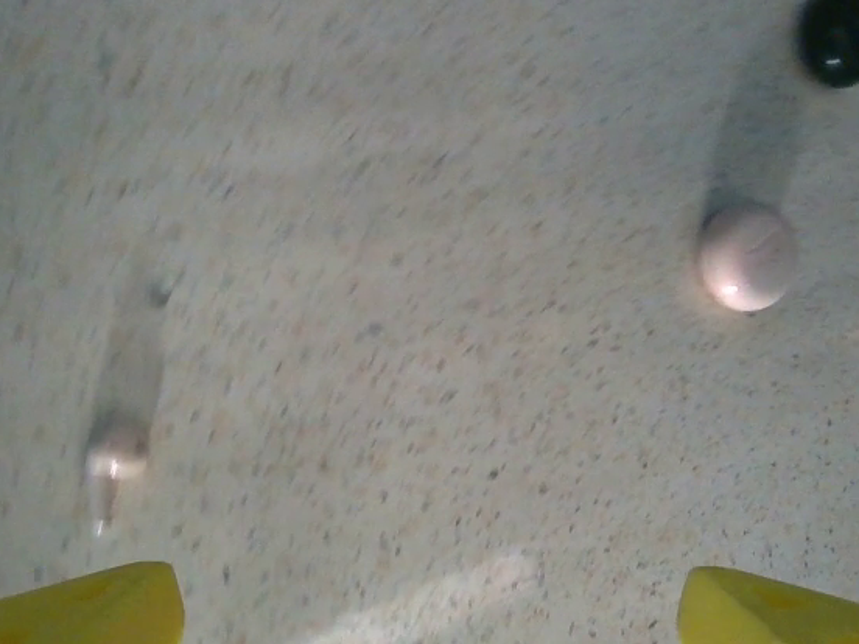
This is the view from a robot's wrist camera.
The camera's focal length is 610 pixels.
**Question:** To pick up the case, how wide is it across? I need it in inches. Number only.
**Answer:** 1.8

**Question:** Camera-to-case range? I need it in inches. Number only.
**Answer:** 10.4

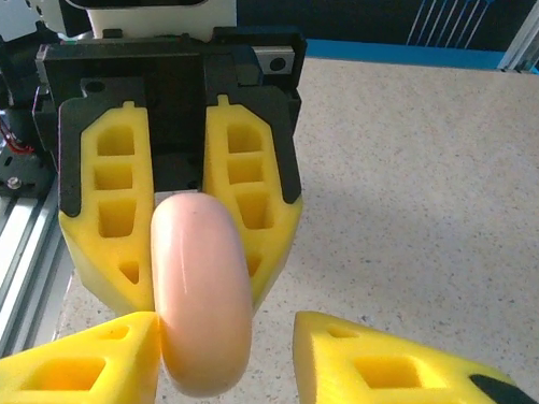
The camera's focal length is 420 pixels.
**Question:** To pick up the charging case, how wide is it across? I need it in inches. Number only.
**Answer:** 0.9

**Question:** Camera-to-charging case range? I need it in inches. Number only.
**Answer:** 3.5

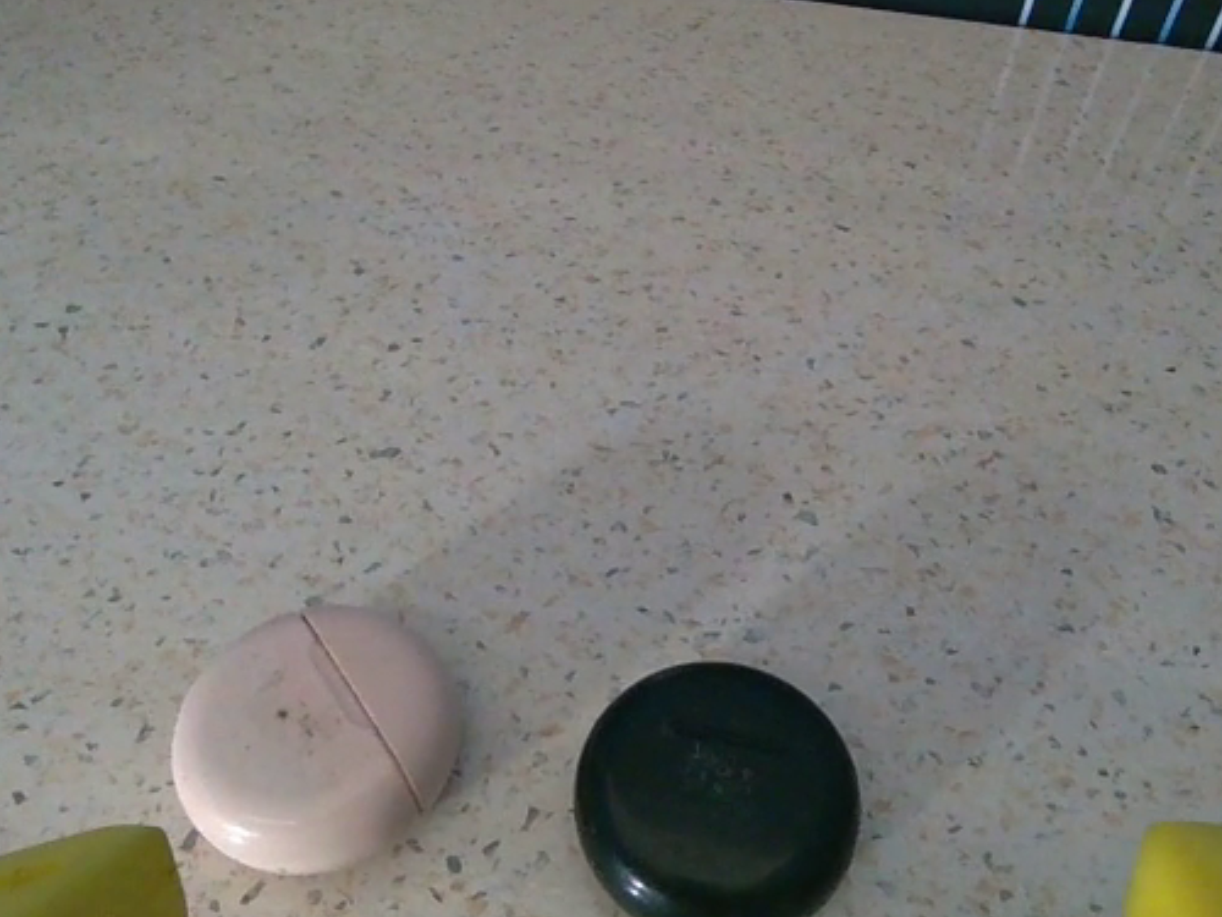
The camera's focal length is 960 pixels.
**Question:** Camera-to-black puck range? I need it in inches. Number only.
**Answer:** 6.2

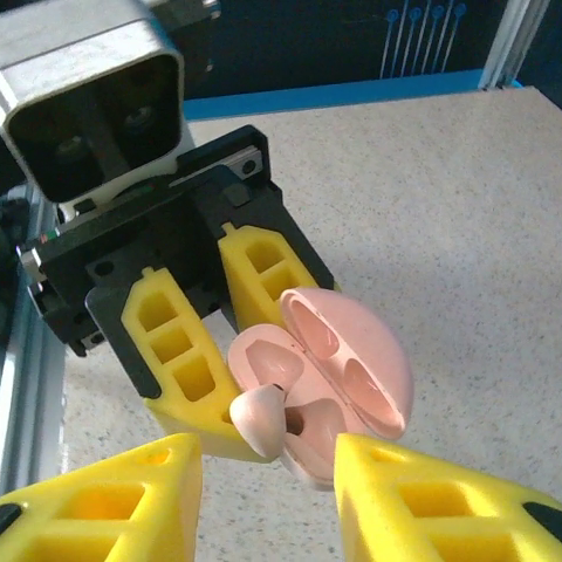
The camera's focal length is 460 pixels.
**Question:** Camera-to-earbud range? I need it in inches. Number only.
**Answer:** 4.3

